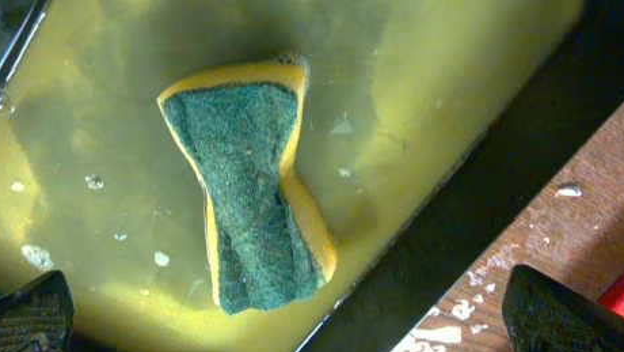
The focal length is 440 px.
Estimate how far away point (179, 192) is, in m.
0.19
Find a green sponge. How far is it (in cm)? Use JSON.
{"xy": [231, 108], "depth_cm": 14.7}
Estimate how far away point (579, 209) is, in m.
0.21
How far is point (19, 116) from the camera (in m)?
0.17
